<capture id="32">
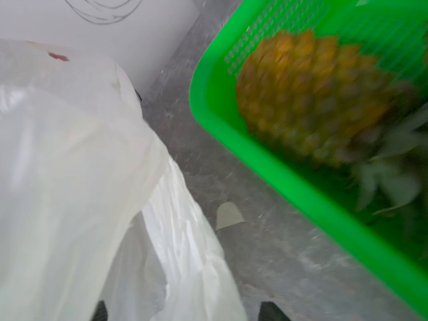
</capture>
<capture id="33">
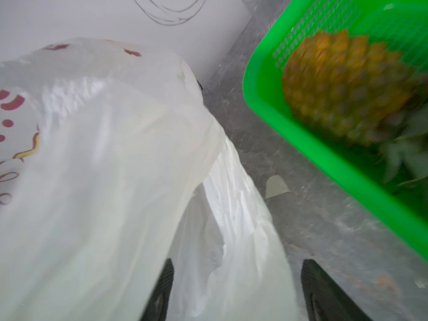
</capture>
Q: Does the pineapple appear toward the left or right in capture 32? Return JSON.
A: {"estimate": "right"}
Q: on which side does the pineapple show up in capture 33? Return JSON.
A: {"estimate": "right"}
